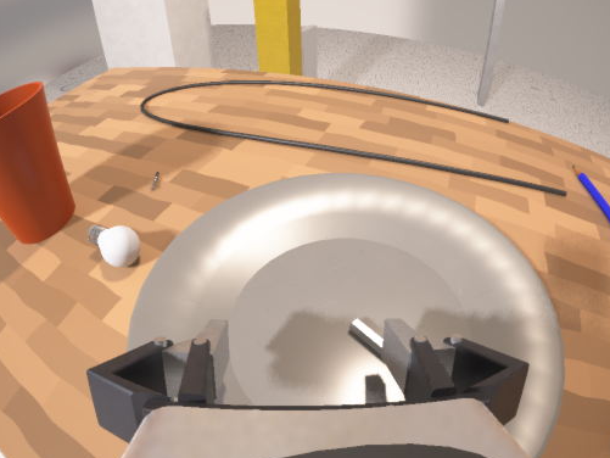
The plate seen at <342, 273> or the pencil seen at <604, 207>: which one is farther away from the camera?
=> the pencil
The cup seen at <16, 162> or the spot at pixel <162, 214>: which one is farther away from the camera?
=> the spot at pixel <162, 214>
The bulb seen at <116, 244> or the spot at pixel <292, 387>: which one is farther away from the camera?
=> the bulb seen at <116, 244>
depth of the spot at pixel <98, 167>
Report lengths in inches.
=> 13 in
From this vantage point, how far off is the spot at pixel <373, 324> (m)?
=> 0.19 m
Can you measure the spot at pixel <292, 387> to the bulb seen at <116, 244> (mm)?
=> 140 mm
